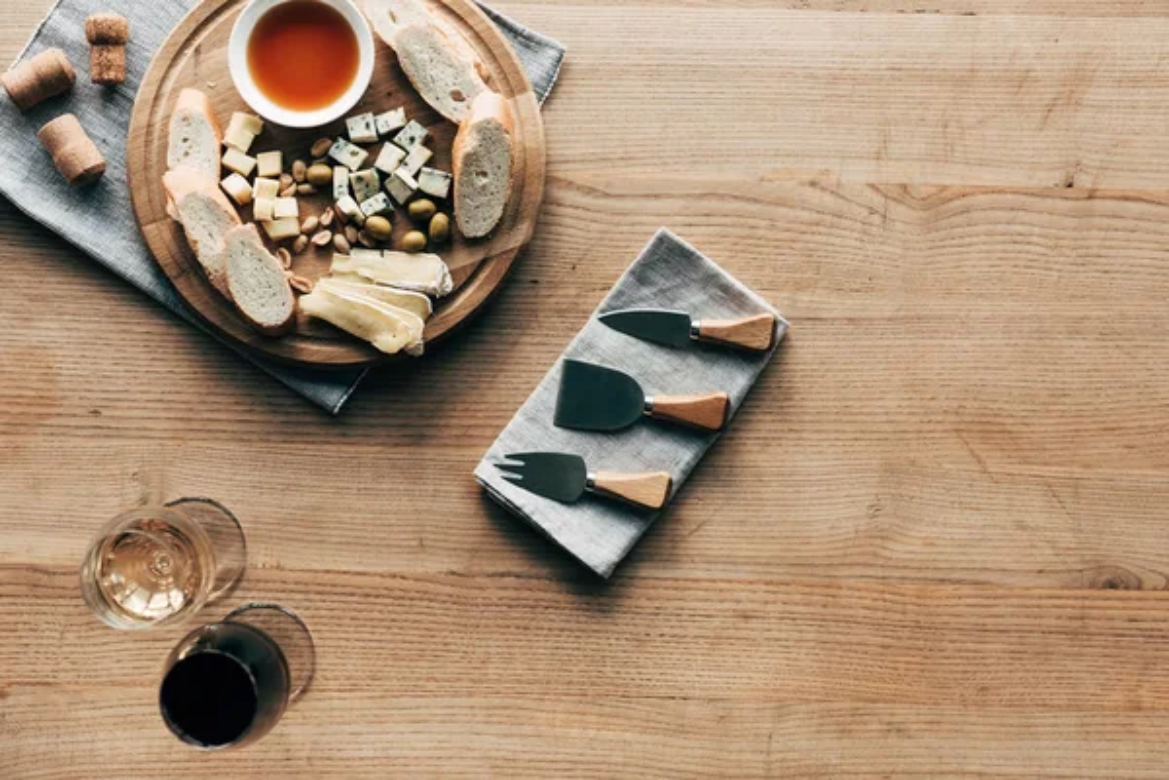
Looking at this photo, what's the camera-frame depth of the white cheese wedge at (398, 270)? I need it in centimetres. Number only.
111.9
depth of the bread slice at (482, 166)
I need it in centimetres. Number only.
111.2
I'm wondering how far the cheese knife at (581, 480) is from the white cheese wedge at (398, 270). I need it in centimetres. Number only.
19.4
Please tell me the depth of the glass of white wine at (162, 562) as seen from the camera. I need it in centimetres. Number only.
112.9
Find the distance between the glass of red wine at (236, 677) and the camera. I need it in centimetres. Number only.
111.3
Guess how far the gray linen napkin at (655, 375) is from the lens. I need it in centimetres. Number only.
115.8
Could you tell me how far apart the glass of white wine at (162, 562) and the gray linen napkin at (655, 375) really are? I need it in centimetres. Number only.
36.6
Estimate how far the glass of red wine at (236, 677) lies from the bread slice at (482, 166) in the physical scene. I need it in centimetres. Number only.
38.5
